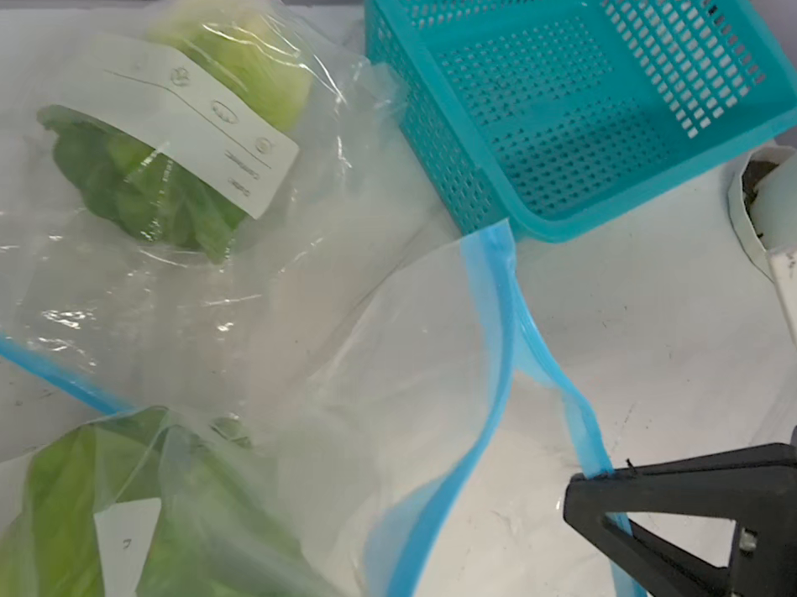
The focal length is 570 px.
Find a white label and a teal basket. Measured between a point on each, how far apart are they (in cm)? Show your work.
White label: pixel (129, 82), depth ≈ 31.2 cm
Teal basket: pixel (577, 44), depth ≈ 57.4 cm
Gap in the image plane ≈ 36.0 cm
Depth gap = 57.4 − 31.2 = 26.2 cm
Distance = √(gap in the image plane² + depth gap²) = √(36.0² + 26.2²) = 44.5 cm
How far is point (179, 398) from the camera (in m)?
0.353
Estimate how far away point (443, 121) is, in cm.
40.4
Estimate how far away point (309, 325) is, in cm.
39.6
